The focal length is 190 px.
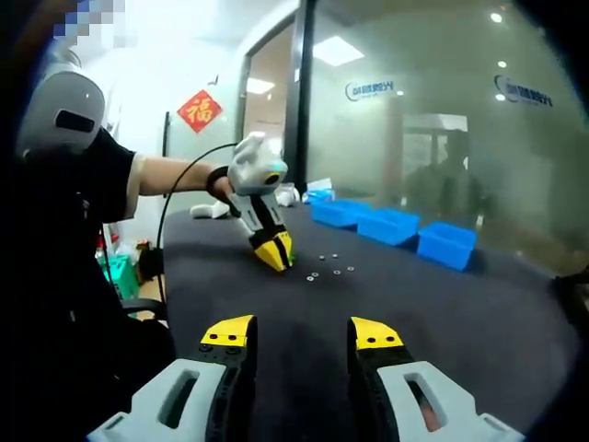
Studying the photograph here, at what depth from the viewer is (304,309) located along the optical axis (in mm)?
200

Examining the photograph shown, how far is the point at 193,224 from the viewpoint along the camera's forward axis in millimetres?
491

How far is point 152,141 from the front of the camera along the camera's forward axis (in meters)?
1.208

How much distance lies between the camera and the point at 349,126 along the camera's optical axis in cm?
75.6

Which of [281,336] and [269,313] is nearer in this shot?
[281,336]

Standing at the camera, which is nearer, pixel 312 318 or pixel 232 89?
pixel 312 318

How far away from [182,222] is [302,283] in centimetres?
45.1

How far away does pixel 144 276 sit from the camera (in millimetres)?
1319

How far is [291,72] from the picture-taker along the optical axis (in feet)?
2.928

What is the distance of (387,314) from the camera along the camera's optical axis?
188 millimetres

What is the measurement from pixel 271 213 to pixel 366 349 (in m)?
0.261

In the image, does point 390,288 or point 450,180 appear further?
point 450,180

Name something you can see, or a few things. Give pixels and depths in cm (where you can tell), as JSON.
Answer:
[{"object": "frosted glass wall", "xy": [433, 130]}, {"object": "bins", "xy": [396, 227], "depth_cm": 38.1}]

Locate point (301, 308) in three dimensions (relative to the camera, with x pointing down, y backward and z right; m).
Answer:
(0.090, -0.203, -0.002)

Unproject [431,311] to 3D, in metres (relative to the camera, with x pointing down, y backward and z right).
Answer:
(0.102, -0.183, 0.154)

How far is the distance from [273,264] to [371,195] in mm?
594

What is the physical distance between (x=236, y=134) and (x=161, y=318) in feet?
5.681

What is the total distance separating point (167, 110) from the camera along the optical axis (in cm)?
118.5
